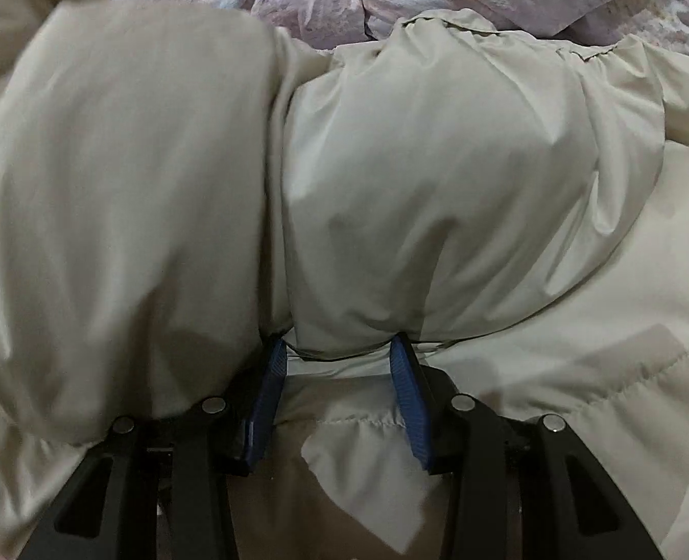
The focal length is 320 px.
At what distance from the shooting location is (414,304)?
10.0 centimetres

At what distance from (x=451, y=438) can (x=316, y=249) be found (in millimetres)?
63

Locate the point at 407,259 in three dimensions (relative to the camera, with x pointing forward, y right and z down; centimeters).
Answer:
(9.0, 1.8, -0.6)

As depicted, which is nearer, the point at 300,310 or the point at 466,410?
the point at 466,410

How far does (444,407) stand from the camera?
7.8 centimetres

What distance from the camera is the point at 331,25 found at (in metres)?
0.220

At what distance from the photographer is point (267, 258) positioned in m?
0.093

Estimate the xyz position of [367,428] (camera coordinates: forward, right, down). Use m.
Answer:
(0.097, 0.008, 0.049)

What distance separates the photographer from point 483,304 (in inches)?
3.83

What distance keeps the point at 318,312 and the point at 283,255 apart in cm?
2.1

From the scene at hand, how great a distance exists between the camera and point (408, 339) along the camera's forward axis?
0.346ft

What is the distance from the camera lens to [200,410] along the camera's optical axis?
72 millimetres

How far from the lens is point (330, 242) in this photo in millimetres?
89

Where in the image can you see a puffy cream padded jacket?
(443,180)

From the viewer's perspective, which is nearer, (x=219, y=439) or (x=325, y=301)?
(x=219, y=439)

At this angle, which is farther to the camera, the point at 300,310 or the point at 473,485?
the point at 300,310

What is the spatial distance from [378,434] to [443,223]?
70 mm

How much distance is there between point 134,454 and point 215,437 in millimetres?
22
